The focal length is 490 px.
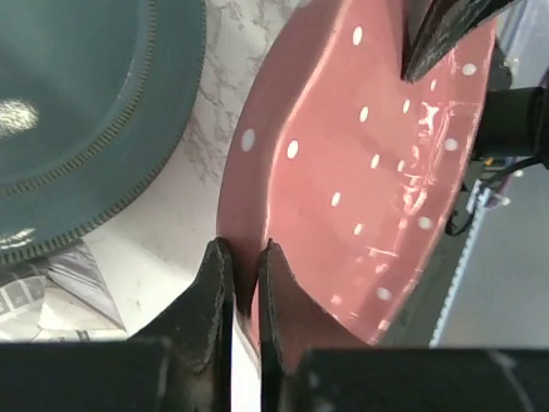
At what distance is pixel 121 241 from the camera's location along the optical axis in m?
0.247

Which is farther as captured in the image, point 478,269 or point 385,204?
point 478,269

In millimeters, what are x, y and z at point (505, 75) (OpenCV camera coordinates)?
(246, -139, 526)

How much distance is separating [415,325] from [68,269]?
1.053ft

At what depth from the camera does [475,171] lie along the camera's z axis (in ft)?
1.612

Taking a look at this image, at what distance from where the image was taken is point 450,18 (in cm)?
17.6

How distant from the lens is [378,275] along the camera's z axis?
0.249 m

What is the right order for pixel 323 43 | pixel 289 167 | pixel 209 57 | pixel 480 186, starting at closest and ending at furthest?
pixel 323 43 < pixel 289 167 < pixel 209 57 < pixel 480 186

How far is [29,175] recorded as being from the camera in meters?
0.214

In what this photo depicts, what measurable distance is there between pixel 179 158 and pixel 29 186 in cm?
8.0

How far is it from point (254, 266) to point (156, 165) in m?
0.135

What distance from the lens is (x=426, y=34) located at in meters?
0.187

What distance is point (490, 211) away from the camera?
536 mm

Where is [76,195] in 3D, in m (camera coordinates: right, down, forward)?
(-0.091, -0.005, 0.223)

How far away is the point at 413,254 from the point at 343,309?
0.057 metres

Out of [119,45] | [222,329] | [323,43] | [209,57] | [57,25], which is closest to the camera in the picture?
[222,329]

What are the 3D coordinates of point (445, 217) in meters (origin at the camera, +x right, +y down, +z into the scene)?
(0.092, 0.006, 0.268)

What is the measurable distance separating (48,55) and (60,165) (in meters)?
0.050

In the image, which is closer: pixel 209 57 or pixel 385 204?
pixel 385 204

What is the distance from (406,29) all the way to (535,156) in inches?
11.30

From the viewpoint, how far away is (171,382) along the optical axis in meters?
0.038

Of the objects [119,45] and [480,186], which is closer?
[119,45]

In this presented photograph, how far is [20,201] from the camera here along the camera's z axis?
0.212m
